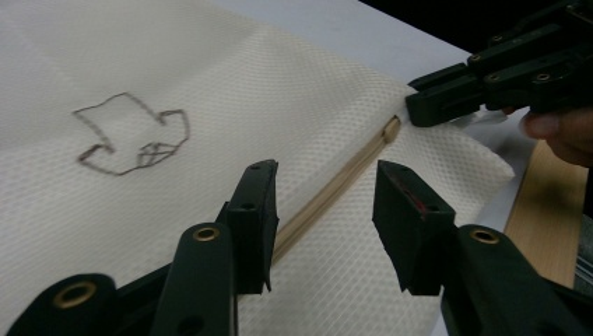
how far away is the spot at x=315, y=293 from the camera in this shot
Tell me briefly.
About 5.6 in from the camera.
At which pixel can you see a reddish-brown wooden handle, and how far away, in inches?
I can't spot any reddish-brown wooden handle.
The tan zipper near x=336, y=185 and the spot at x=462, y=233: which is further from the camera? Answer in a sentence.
The tan zipper near x=336, y=185 is further away.
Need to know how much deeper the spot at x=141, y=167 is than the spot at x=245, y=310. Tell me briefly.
1.7 in, approximately.
